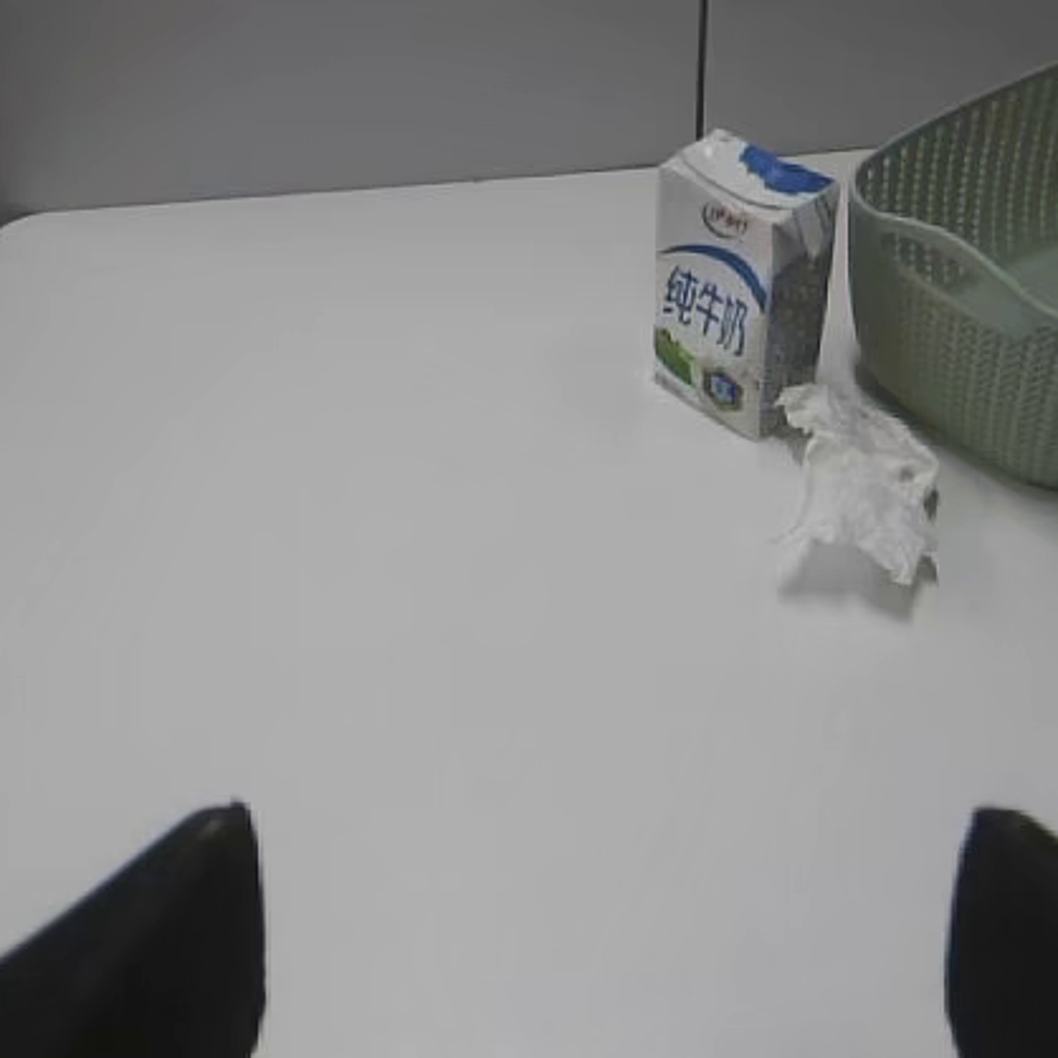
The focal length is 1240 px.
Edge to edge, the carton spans 3 inches.
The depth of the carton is 19 inches.
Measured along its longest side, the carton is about 4 inches.
